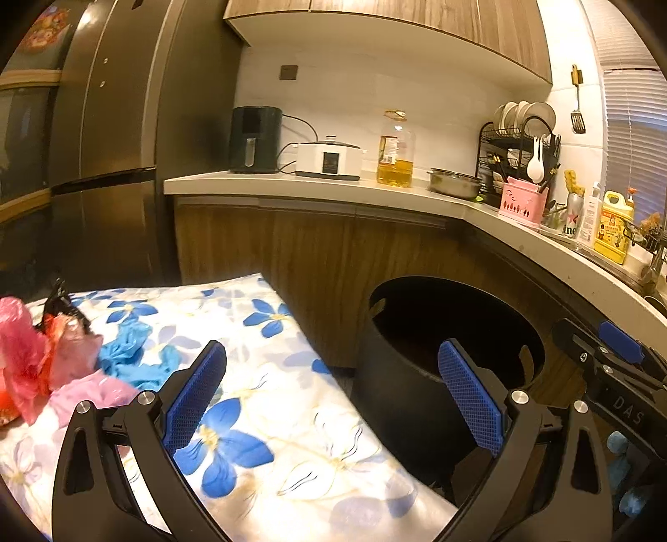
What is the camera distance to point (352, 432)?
209mm

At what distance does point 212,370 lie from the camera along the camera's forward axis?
9.3cm

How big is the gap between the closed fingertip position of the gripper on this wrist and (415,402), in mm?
120

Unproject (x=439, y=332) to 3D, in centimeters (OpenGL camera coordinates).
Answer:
(17.0, -9.4, -37.5)

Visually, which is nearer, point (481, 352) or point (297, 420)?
point (297, 420)

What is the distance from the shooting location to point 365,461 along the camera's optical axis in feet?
0.580

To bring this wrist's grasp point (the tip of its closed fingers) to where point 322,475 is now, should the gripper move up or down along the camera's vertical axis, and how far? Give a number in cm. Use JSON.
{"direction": "down", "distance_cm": 12.6}

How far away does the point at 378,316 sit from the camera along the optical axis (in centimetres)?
34.3

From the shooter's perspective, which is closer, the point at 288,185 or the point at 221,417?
the point at 221,417

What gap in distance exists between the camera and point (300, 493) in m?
0.138

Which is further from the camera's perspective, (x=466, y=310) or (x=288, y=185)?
(x=288, y=185)

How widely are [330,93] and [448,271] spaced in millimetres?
1003

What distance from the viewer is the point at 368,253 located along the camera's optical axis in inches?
31.54

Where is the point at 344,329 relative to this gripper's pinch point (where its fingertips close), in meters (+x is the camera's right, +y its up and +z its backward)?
(0.045, -0.170, -0.789)

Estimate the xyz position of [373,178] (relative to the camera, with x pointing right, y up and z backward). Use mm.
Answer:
(194, 435, -1127)

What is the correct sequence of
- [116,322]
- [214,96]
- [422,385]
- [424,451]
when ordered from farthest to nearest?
[214,96]
[116,322]
[424,451]
[422,385]

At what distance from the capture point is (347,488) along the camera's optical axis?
14.8cm

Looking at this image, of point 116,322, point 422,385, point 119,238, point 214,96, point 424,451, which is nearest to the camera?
point 422,385

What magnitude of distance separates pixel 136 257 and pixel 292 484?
0.848 m

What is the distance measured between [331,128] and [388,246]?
28.90 inches

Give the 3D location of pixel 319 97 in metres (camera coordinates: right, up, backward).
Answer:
(-0.063, 0.869, -1.066)

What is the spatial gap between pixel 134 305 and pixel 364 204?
2.073 feet

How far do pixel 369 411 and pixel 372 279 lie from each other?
61.2cm

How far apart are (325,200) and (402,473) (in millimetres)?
695

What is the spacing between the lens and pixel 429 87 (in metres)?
1.018

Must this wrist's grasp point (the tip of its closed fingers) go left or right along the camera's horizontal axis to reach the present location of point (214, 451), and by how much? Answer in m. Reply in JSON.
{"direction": "left", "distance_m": 0.096}

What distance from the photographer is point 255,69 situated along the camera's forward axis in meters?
0.990
